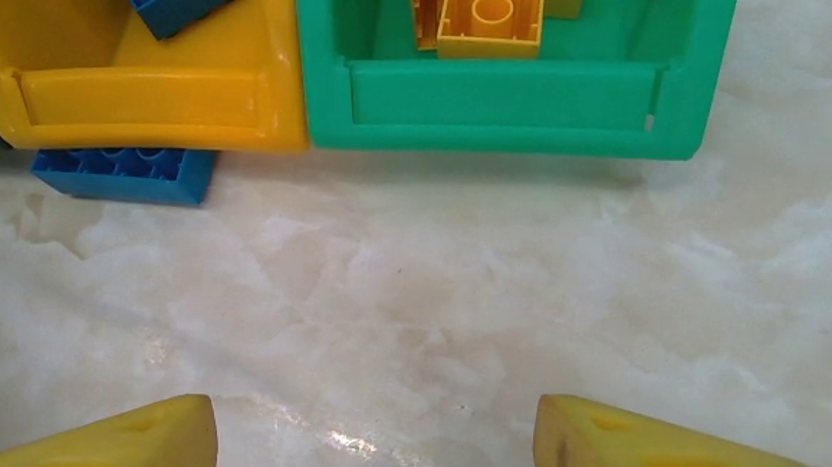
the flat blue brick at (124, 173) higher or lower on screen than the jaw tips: higher
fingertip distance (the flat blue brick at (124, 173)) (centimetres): 16.4
